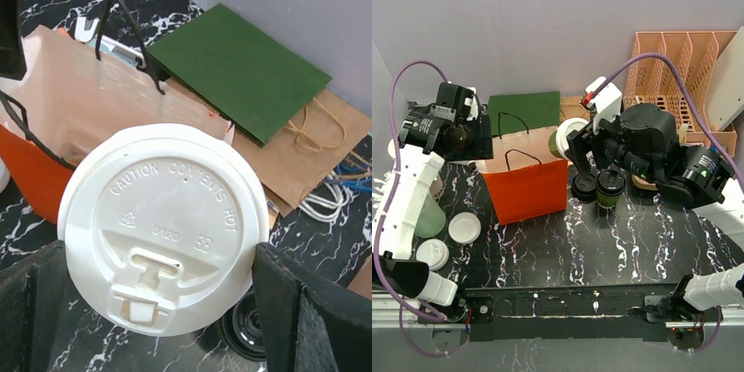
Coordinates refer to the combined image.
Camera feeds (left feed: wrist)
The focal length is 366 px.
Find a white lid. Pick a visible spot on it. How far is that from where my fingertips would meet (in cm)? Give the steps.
Where the fingertips would meet: pixel (159, 249), depth ≈ 14.9 cm
White lid: pixel (162, 223), depth ≈ 14.3 cm
Ahead = object depth − fingertip depth = 14.3 − 14.9 = -0.6 cm
Right of the fingertips ≈ 0.2 cm
Down from the fingertips ≈ -1.1 cm
Distance = √(ahead² + right² + down²) = √((-0.6)² + 0.2² + (-1.1)²) = 1.3 cm
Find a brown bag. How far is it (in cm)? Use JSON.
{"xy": [301, 160], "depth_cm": 58.0}
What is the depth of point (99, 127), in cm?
44.5
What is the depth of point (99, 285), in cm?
14.8
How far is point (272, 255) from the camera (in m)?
0.125
